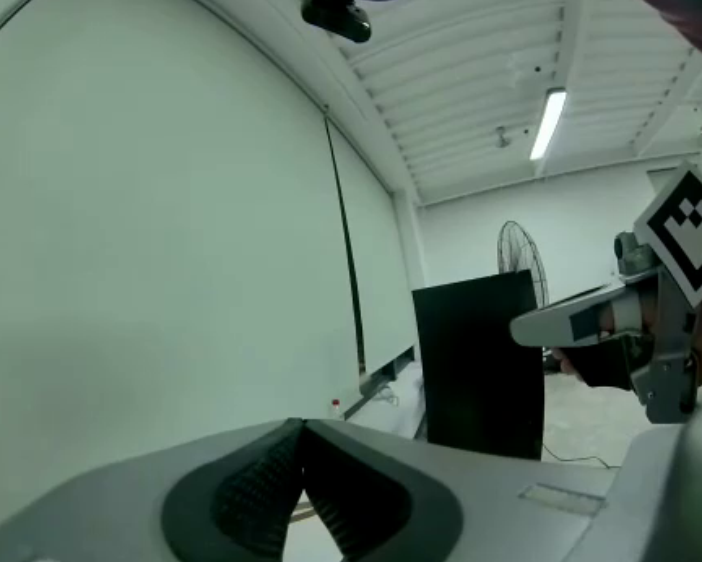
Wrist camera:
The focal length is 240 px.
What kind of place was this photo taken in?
It is an indoor room with white walls and a high white ceiling, like a workshop or warehouse.
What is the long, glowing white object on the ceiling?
A tube light fixture
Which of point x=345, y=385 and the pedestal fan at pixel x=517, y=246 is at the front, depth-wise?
point x=345, y=385
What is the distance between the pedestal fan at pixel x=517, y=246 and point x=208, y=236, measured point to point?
161.5 centimeters
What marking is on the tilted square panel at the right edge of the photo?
It has a black and white blocky pattern, like a fiducial marker.
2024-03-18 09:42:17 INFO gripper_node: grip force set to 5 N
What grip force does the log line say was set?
5 N
